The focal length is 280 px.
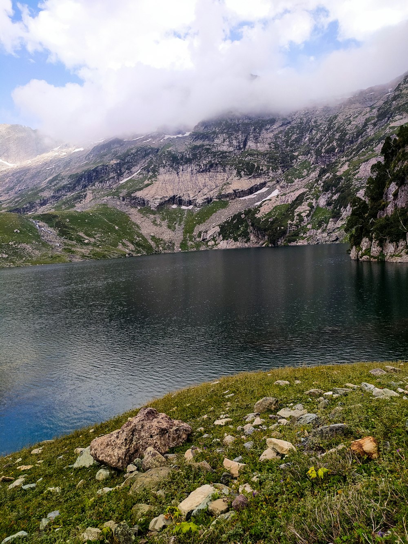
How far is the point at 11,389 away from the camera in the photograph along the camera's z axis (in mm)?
41688

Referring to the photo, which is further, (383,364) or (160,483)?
(383,364)

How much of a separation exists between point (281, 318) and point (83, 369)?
41.4 m

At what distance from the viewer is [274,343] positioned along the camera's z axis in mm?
50344

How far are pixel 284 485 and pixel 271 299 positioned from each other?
70.9m

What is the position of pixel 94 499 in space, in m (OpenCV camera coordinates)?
(-4.68, 9.71, 11.87)

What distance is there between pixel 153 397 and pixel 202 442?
22.6 metres

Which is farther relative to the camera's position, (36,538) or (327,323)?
(327,323)

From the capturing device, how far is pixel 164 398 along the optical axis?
103 feet

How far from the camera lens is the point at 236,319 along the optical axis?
6494 cm

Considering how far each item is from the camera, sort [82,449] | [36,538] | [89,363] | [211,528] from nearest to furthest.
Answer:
[211,528] → [36,538] → [82,449] → [89,363]

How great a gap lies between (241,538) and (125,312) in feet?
245

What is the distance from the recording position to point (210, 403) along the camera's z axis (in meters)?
24.6

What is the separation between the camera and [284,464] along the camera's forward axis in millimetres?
10789

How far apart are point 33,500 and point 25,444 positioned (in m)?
20.6

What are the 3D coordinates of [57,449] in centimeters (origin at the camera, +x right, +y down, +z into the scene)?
(-1147, 1391, 2172)

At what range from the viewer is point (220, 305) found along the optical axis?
3039 inches

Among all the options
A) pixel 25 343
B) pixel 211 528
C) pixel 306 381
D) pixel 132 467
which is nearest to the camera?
pixel 211 528

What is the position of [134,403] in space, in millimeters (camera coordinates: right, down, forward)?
(-8922, 16752, 35406)

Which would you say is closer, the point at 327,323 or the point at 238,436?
the point at 238,436

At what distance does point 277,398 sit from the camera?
2120cm

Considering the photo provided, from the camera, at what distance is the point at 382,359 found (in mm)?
40062

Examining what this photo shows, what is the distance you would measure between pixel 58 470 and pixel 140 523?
10.4m
